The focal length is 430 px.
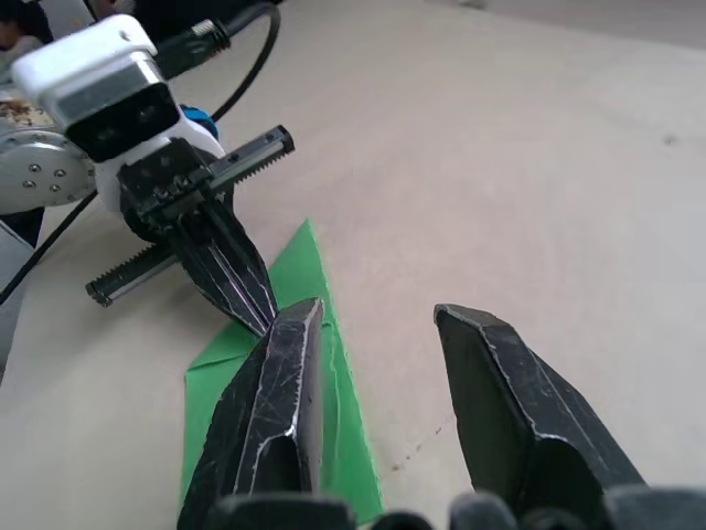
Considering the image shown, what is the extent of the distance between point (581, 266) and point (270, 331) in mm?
149

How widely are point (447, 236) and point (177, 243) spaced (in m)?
0.129

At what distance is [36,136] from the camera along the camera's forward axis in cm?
21.3

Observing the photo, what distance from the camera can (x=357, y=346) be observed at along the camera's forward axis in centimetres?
18.5

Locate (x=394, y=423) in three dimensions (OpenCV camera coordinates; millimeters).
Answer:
(15, 57, 153)

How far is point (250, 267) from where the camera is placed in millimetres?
192

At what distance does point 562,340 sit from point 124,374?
20.0cm

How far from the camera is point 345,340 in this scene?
0.625ft

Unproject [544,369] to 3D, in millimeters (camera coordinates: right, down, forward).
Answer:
(31, 18, 70)

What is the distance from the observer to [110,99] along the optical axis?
15.7 cm

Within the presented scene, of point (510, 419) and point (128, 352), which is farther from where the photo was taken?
point (128, 352)

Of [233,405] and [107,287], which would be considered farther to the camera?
[107,287]

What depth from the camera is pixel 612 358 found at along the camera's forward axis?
149 mm

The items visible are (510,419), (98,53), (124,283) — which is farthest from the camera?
(124,283)

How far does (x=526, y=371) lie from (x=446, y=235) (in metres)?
0.149

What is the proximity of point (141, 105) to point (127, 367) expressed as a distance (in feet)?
0.417

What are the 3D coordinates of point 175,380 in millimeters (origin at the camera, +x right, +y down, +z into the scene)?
(-82, 55, 199)

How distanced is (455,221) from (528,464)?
16.6 cm

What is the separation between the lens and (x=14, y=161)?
215 millimetres

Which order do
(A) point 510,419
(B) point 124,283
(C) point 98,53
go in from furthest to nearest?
(B) point 124,283
(C) point 98,53
(A) point 510,419

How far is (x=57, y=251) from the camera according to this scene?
325 millimetres

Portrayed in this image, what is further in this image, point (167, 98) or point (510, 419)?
point (167, 98)

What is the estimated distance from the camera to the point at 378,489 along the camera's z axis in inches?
5.43
